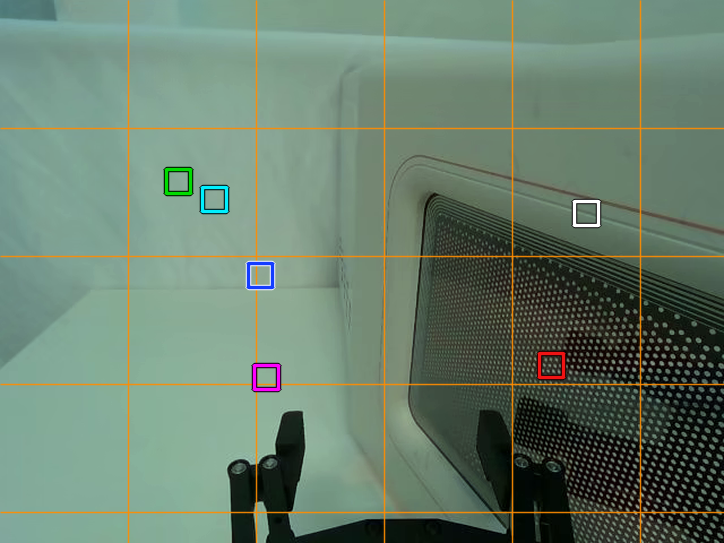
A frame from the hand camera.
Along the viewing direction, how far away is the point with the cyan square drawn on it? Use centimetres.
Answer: 52.2
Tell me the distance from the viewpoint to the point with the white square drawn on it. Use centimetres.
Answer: 12.4
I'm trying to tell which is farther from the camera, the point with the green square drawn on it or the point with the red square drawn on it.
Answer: point with the green square drawn on it
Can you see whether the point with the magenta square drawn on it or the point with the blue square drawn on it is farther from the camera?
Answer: point with the blue square drawn on it
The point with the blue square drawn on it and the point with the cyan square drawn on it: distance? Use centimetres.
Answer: 10.9
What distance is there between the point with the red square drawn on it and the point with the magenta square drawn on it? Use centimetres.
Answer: 30.7
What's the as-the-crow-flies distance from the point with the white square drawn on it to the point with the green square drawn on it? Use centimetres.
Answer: 48.2
